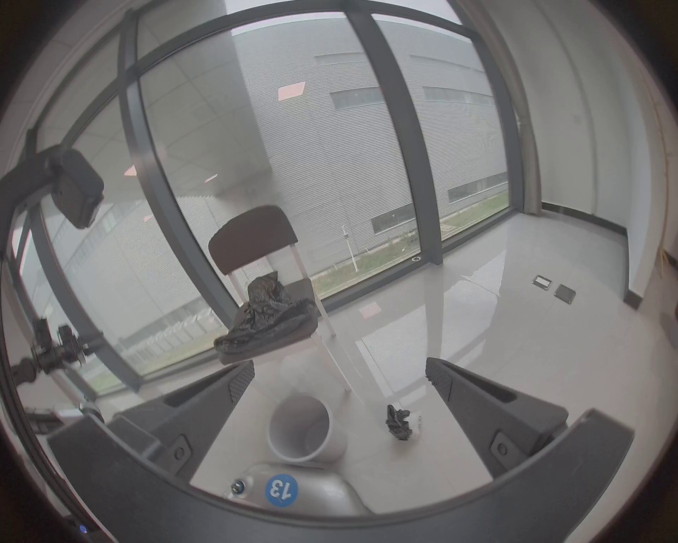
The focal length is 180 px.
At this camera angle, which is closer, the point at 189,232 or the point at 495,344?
the point at 495,344

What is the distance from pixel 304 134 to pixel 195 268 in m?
0.894

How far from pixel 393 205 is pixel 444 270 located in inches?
20.62

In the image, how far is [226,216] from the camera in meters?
0.872

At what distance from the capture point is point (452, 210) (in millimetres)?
1215

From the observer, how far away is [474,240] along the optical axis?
1135 millimetres

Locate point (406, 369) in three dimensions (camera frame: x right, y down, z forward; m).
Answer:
(0.282, 0.394, 0.654)

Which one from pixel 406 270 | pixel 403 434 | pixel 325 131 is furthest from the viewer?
pixel 406 270

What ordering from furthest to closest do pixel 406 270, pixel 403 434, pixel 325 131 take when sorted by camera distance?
pixel 406 270
pixel 325 131
pixel 403 434

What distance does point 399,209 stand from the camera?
3.723ft

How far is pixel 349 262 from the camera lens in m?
1.216

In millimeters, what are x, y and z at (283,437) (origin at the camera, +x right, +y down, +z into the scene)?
(-174, 542, 460)

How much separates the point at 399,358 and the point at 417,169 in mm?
1033

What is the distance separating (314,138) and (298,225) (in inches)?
18.97

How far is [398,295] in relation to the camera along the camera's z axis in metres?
1.004

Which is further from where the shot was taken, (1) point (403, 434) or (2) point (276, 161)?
(2) point (276, 161)

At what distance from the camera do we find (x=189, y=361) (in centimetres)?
100.9

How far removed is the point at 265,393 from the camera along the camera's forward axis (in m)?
0.741

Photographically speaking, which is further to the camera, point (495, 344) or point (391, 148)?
point (391, 148)

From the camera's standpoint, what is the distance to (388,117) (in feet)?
2.740

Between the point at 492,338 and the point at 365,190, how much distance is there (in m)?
0.992

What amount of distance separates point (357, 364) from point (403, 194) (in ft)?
3.377

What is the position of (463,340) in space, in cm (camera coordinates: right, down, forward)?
(53.6, 28.8, 64.8)
